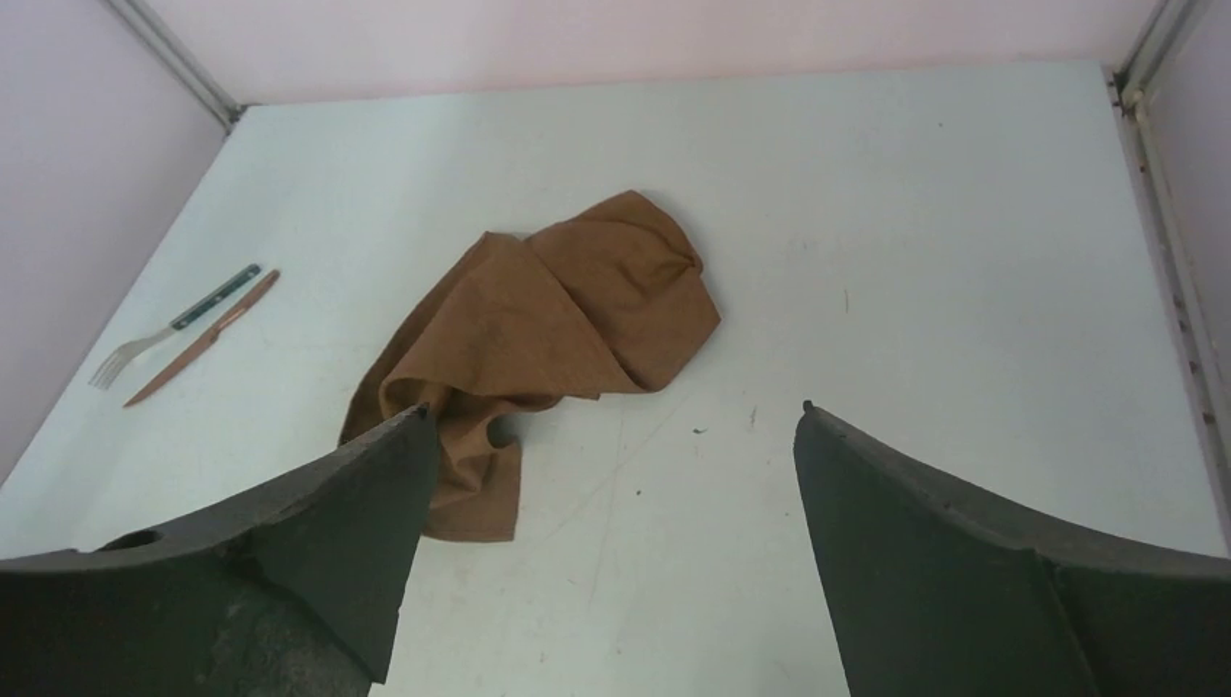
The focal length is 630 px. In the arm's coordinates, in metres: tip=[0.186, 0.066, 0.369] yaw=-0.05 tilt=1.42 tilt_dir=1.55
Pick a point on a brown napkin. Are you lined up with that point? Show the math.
Brown napkin: pixel (571, 312)
Spot straight below the gripper: (726, 614)
Offset right in the picture: about -0.120 m
Offset up in the picture: about 0.263 m
Picture right, in the arm's axes = (cos(yaw), sin(yaw)) = (cos(-0.05), sin(-0.05)) = (0.999, -0.050)
Picture up, in the arm's axes = (-sin(yaw), cos(yaw)) = (0.050, 0.999)
Move = offset right * picture right + offset up * picture up = -0.120 * (0.999, -0.050) + 0.263 * (0.050, 0.999) = (-0.107, 0.269) m
Goal = tip + move = (0.186, 0.066) + (-0.107, 0.269) = (0.079, 0.335) m
Length of the move = sqrt((-0.107)^2 + 0.269^2) = 0.289 m
Lined up (within 0.02 m)? 0.289 >= 0.02, so no
